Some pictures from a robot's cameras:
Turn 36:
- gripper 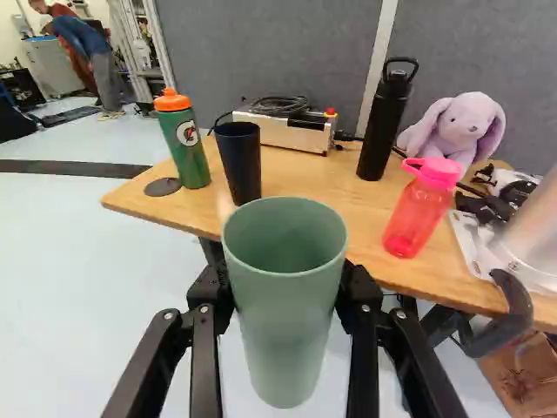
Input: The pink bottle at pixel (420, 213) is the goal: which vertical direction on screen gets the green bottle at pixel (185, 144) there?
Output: down
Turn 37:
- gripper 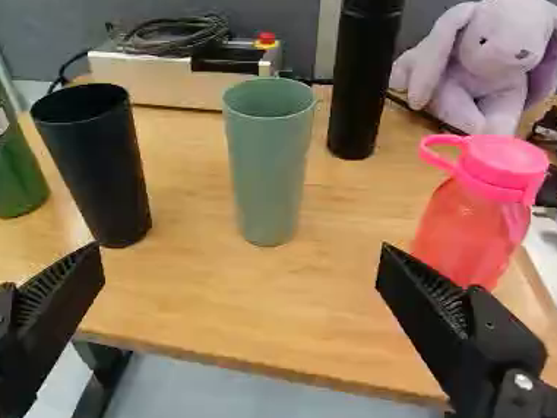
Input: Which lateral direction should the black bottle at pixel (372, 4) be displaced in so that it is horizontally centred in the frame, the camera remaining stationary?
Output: left
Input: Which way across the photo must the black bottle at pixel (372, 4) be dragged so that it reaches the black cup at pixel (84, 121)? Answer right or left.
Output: left
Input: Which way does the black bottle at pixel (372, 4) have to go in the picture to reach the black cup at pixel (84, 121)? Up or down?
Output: down
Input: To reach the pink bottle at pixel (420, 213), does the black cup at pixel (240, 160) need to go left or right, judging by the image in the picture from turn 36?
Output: right
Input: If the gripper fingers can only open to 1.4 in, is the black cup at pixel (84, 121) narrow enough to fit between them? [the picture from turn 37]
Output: no
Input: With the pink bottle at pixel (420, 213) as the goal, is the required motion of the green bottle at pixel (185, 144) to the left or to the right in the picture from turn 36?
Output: right
